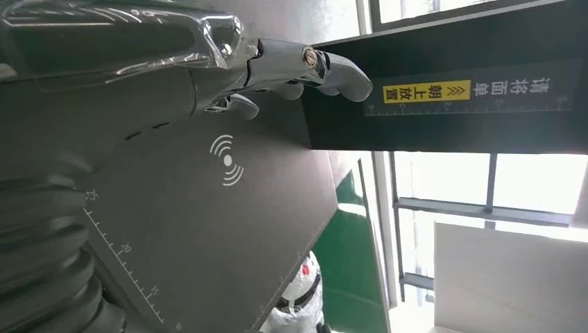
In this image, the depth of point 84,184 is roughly 195 mm.
